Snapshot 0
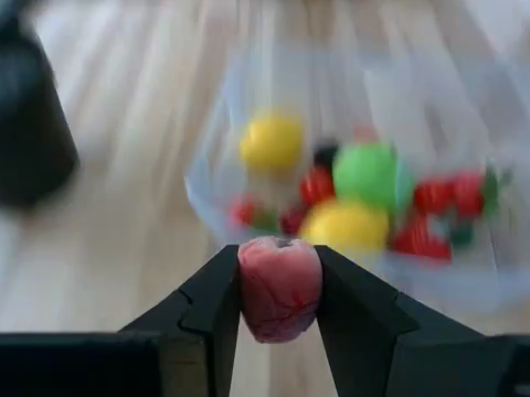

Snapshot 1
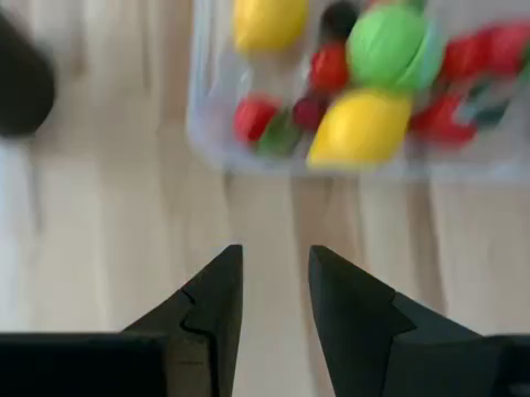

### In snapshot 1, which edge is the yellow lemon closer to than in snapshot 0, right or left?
right

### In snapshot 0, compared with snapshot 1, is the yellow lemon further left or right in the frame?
left

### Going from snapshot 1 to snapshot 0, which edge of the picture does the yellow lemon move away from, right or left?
right

